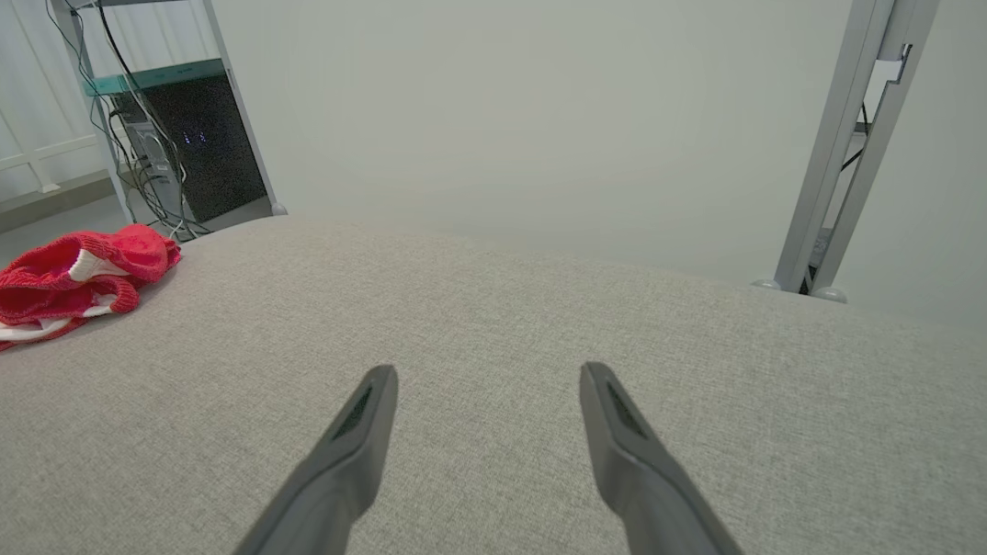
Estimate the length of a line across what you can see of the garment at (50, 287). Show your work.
Actual span ≈ 6.6 cm
Edge pixels: (36, 248), (66, 332)
Apparent span = √((66 - 36)² + (332 - 248)²) = 89 px
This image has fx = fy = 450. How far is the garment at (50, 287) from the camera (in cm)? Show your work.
Distance = focal length · actual span / apparent span = 450 · 6.6 / 89 = 33.4 cm
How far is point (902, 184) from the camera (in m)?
0.463
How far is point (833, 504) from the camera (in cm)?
16.8
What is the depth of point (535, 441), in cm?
20.6
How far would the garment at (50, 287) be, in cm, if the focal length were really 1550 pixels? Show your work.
Distance = focal length · actual span / apparent span = 1550 · 6.6 / 89 = 114.9 cm
